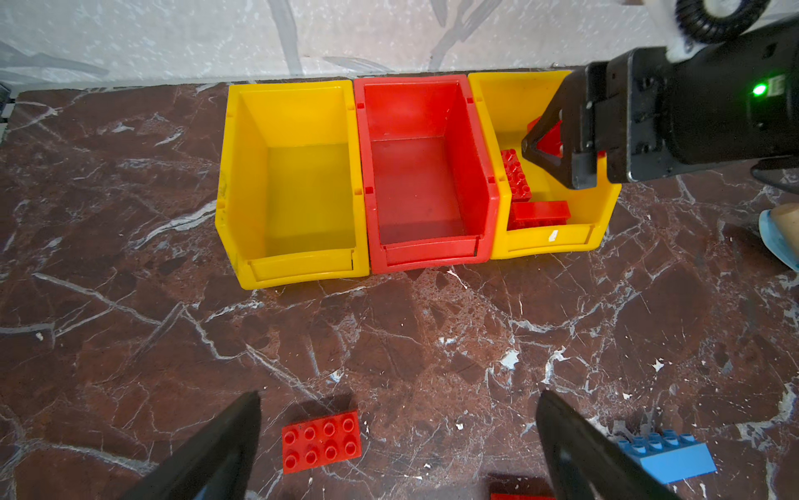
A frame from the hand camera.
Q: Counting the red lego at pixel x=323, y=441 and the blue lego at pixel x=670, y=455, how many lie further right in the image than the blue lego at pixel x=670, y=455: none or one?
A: none
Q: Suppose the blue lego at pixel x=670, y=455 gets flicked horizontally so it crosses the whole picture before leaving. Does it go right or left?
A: left
